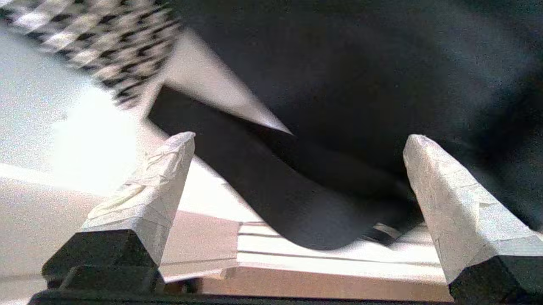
<question>Estimate the camera's range to the spot at pixel x=31, y=237.</question>
<answer>25.0 centimeters.</answer>
<question>Where along the depth axis is the spot at pixel x=99, y=135, counting from the camera?</question>
<answer>28.9 centimeters.</answer>
<question>In terms of distance to the camera, which is greater: the spot at pixel x=1, y=149 or the spot at pixel x=305, y=266?</question>
<answer>The spot at pixel x=305, y=266.</answer>
<question>Give me the range from the camera to the spot at pixel x=3, y=224.</question>
<answer>23.1 centimeters.</answer>
